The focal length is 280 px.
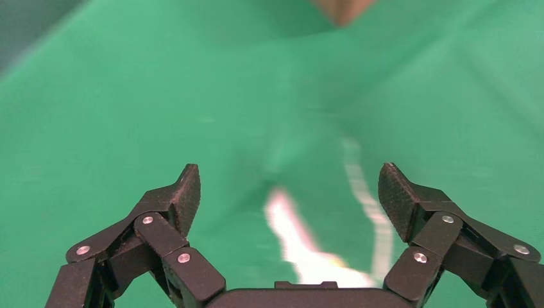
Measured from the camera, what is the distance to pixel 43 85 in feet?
0.94

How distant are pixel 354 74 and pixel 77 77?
27.0cm

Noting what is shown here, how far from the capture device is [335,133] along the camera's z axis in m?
0.23

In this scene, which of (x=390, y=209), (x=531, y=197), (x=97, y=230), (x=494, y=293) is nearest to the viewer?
(x=494, y=293)

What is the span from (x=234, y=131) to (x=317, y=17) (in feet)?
0.40

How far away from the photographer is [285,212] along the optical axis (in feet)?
0.77

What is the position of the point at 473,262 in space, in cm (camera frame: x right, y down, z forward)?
(7.0, 3.7, 9.6)

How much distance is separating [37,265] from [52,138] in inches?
5.00

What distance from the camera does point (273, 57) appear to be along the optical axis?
0.24m

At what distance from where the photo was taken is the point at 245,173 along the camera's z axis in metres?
0.24

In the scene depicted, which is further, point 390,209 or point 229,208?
point 229,208

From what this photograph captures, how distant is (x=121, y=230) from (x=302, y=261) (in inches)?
6.40

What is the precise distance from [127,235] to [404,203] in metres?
0.12

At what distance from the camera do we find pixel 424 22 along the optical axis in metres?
0.22

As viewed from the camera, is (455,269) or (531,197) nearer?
(455,269)

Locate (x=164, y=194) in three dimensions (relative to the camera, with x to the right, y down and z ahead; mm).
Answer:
(-48, 16, 124)

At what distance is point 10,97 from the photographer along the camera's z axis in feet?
0.96

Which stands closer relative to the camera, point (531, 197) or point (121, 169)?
point (531, 197)

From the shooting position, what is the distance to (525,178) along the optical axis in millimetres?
206

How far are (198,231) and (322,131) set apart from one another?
139 millimetres

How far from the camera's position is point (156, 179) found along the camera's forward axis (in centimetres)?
25.6

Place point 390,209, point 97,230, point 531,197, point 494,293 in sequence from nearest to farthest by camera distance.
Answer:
point 494,293 → point 390,209 → point 531,197 → point 97,230

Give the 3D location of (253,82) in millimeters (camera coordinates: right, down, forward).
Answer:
(-17, -66, 245)
